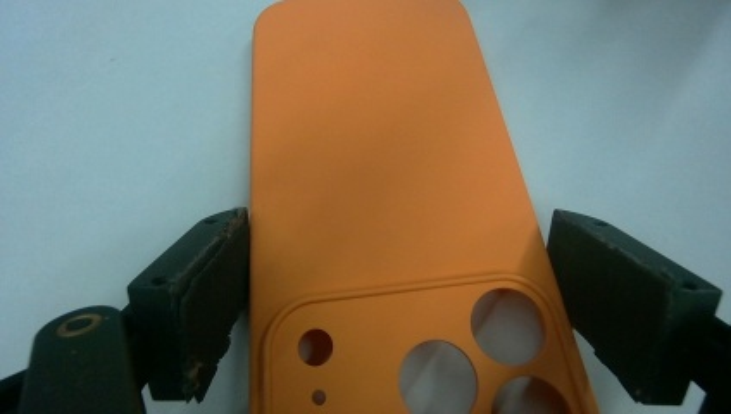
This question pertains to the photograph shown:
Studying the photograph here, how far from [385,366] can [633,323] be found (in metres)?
0.04

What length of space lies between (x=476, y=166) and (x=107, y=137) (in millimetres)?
119

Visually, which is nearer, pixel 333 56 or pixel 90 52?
pixel 333 56

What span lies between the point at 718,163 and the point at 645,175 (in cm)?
2.4

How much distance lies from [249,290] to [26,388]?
0.04m

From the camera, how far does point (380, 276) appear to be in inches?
3.17

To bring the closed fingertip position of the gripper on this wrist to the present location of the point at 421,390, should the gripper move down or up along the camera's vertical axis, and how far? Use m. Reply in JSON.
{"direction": "down", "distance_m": 0.038}

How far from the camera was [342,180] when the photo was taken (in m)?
0.09

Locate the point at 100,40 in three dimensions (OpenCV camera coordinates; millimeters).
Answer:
(-101, -64, 142)

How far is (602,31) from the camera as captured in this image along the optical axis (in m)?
0.14

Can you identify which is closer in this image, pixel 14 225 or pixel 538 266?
pixel 538 266

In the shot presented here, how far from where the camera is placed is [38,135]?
124 millimetres

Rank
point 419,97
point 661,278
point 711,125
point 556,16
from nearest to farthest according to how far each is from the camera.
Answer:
1. point 661,278
2. point 419,97
3. point 711,125
4. point 556,16

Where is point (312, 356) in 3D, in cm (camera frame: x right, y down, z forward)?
(-1.1, 3.0, 7.7)

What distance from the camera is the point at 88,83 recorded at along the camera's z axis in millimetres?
133

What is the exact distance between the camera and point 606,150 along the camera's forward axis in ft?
0.40

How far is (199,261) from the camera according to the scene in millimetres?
68

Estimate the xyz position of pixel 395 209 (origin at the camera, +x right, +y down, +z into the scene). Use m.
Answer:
(0.007, 0.001, 0.088)

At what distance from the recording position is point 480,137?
9.6 centimetres

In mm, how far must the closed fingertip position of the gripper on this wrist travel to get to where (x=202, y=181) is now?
62

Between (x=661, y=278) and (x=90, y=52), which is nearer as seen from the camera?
(x=661, y=278)

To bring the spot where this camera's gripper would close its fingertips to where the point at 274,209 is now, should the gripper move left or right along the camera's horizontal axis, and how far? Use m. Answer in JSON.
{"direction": "left", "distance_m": 0.031}

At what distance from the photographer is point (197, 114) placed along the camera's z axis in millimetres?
127

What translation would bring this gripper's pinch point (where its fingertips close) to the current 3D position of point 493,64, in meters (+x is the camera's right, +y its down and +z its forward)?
(0.037, -0.059, 0.022)

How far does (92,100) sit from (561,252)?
0.508 feet

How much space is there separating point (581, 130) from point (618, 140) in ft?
0.04

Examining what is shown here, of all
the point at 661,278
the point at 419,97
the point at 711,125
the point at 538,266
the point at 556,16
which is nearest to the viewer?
the point at 661,278
